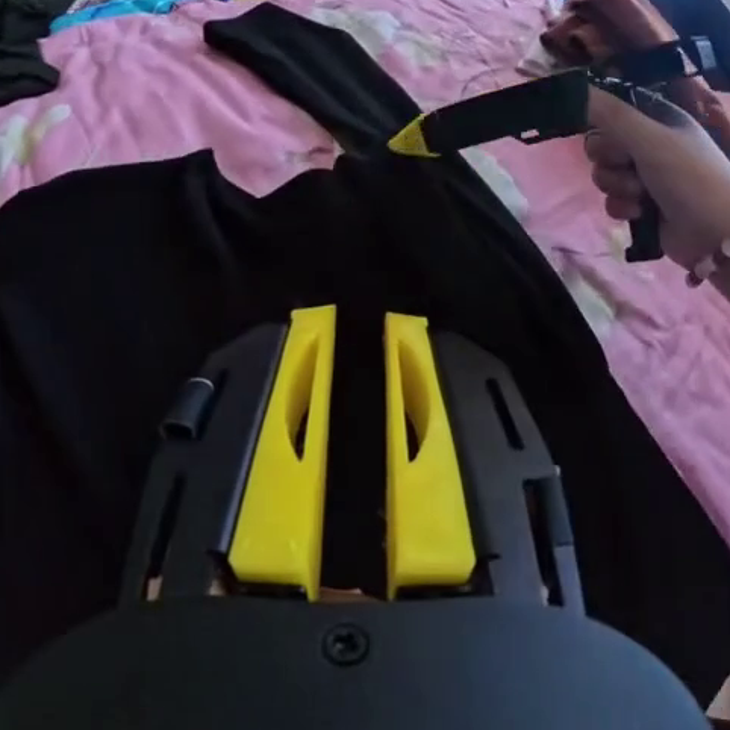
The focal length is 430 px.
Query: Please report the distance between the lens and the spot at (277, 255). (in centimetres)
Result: 26.7 centimetres
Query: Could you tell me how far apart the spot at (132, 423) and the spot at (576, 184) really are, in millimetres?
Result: 425 millimetres
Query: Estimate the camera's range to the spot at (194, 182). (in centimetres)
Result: 27.3 centimetres
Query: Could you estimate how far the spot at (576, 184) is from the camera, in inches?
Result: 14.4 inches
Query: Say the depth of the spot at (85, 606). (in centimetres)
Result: 16.8 centimetres
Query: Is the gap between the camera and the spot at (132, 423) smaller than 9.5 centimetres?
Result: No
